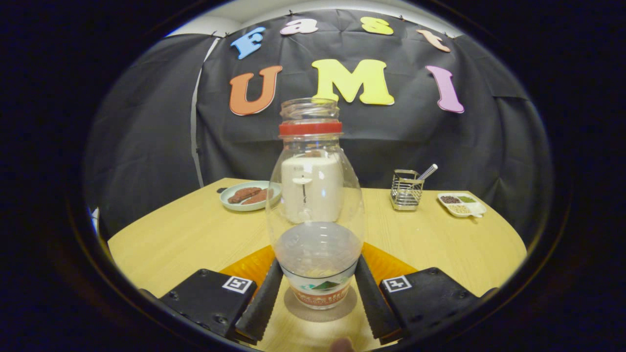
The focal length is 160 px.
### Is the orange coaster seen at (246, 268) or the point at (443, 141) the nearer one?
The orange coaster seen at (246, 268)

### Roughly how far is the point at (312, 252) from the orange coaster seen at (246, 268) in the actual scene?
5.4 cm

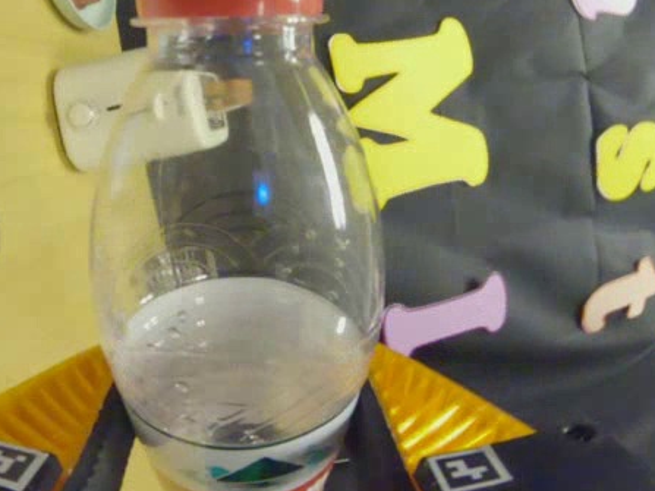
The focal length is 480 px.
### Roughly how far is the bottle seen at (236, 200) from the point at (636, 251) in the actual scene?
133.5 cm

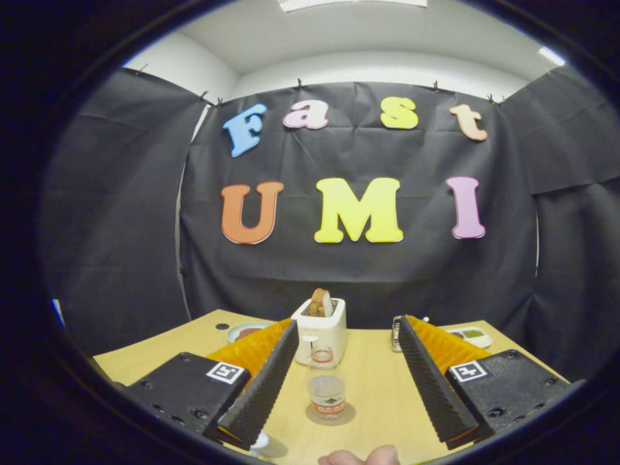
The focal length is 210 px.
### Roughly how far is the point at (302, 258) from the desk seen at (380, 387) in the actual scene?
60.6 cm

